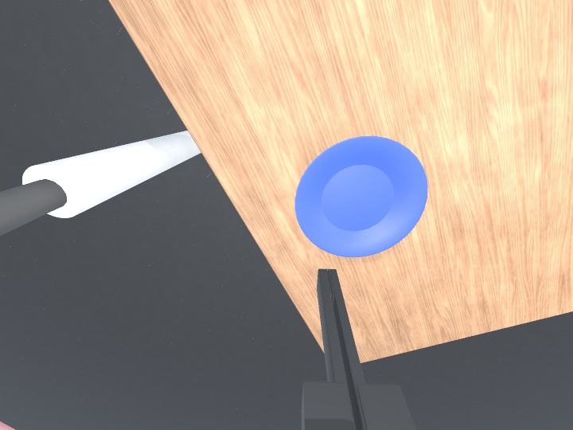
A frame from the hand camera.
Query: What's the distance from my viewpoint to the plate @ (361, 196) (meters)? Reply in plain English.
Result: It's about 0.365 m away.
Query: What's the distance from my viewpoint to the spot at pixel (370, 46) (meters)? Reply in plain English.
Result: It's about 0.285 m away.
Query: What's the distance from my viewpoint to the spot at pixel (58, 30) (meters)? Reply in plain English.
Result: It's about 1.050 m away.
